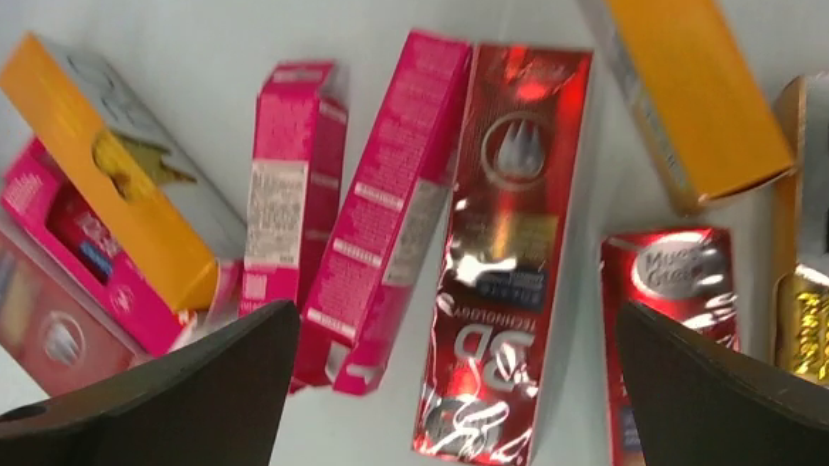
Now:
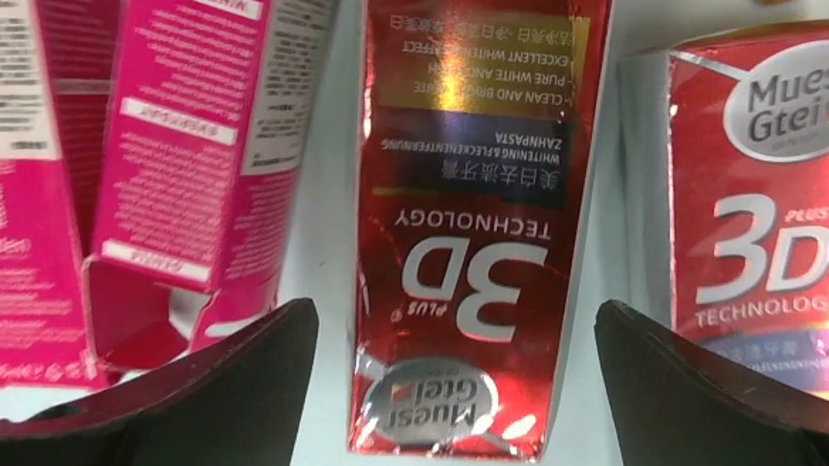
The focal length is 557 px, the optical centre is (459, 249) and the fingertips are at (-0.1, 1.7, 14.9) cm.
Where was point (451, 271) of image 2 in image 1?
[481, 345]
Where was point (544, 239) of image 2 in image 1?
[532, 331]
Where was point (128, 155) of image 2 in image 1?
[329, 269]
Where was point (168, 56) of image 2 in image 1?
[358, 221]
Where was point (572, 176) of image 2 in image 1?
[547, 296]
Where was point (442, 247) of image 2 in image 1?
[477, 331]
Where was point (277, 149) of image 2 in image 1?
[401, 273]
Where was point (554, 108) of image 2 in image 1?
[539, 260]
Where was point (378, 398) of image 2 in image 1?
[432, 418]
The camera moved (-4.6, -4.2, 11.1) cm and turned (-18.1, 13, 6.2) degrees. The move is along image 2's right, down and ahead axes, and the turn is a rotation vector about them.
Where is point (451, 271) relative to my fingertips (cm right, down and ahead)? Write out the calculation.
Match in image 1: (481, 345)
Lens distortion: small
Corrected for the turn = (481, 345) rotated by (18.1, -13, -6.2) degrees = (353, 171)
Parallax in y = 171 − 271 = -100 px
Pixels from centre = 171 − 249 = -78 px
Depth = (focal length × move down − pixels from centre × move ahead) ÷ parallax = (557 × (-4.2) − (-78) × 11.1) ÷ (-100) = (-2339.4 − (-865.8)) ÷ (-100) = -1473.6 ÷ (-100) = 14.7 cm
Right of the camera = (x − centre x) × depth ÷ focal length = (451 − 459) × 14.7 ÷ 557 = -0.2 cm
Down from the camera = (y − centre y) × depth ÷ focal length = (271 − 249) × 14.7 ÷ 557 = 0.6 cm
Offset = (right, down, depth) − fingertips = (-0.2, 0.6, 14.7) − (-0.1, 1.7, 14.9) = (-0.1, -1.1, -0.2) cm
Between the fingers? maybe
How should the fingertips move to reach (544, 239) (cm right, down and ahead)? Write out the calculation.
Match in image 1: (532, 331)
Lens distortion: small
Corrected for the turn = (532, 331) rotated by (18.1, -13, -6.2) degrees = (403, 152)
Parallax in x = 403 − 544 = -141 px
Pixels from centre = 403 − 459 = -56 px
Depth = (focal length × move right − pixels from centre × move ahead) ÷ parallax = (557 × (-4.6) − (-56) × 11.1) ÷ (-141) = (-2562.2 − (-621.6)) ÷ (-141) = -1940.6 ÷ (-141) = 13.8 cm
Right of the camera = (x − centre x) × depth ÷ focal length = (544 − 459) × 13.8 ÷ 557 = 2.1 cm
Down from the camera = (y − centre y) × depth ÷ focal length = (239 − 249) × 13.8 ÷ 557 = -0.2 cm
Offset = (right, down, depth) − fingertips = (2.1, -0.2, 13.8) − (-0.1, 1.7, 14.9) = (2.2, -1.9, -1.1) cm
Between the fingers? no
